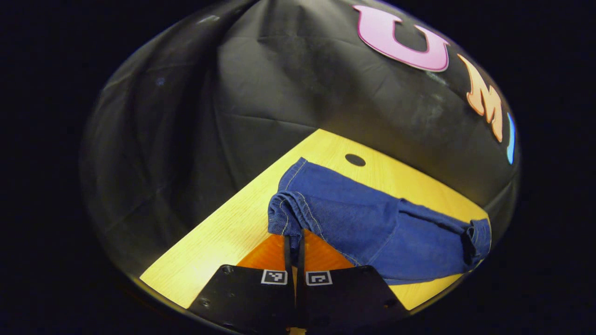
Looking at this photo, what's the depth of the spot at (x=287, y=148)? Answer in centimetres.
Roughly 50.2 cm from the viewpoint.

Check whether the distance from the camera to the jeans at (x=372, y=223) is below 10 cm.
no

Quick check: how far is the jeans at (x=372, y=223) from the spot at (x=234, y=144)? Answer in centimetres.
Straight line: 52.8 cm.

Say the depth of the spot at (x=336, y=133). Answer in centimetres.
The camera is 44.9 cm from the spot at (x=336, y=133).

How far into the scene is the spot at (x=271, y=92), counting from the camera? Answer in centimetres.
39.6 cm from the camera.

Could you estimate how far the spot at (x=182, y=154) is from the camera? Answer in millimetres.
I'd estimate 369 mm.

